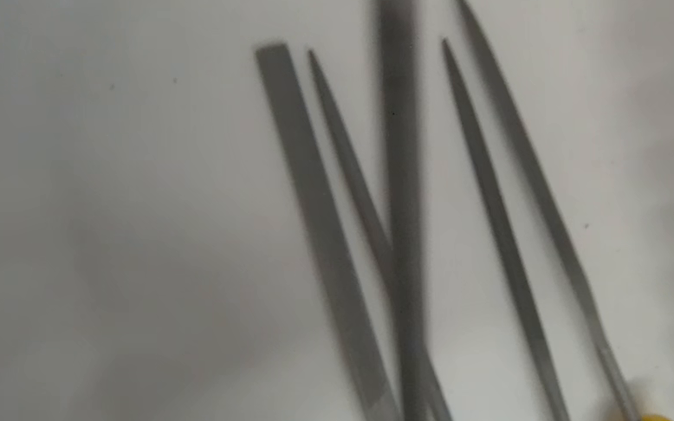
- Does the point at (466, 323) fall at a range of less than 0.37 m from the camera? (Y/N)
- Y.
- What distance separates the point at (540, 18) from the point at (427, 71) (m)?
- 0.034 m.
- Has the point at (460, 16) got more than 0.2 m of space between it and the camera? (Y/N)
- N.
- Need depth of the point at (18, 35) from the camera. [m]
- 0.118 m.
